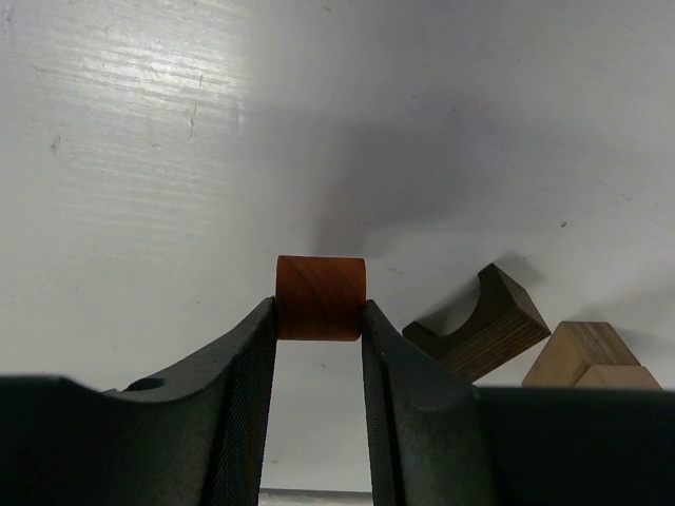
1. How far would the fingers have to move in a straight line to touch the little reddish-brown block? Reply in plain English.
The gap between the jaw tips and the little reddish-brown block is about 0.5 inches.
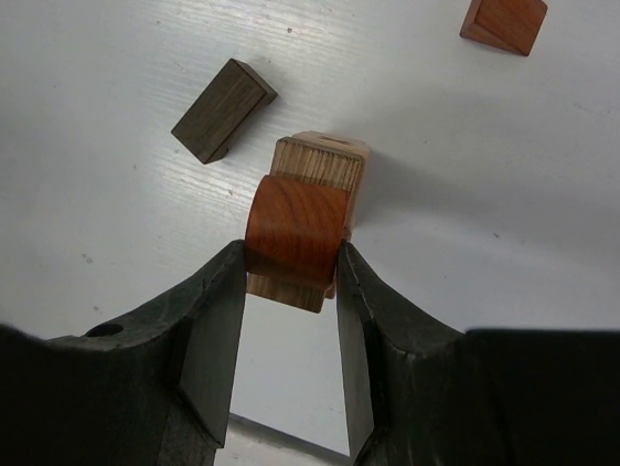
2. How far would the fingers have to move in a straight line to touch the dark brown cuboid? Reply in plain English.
The gap between the jaw tips and the dark brown cuboid is about 5.4 inches.
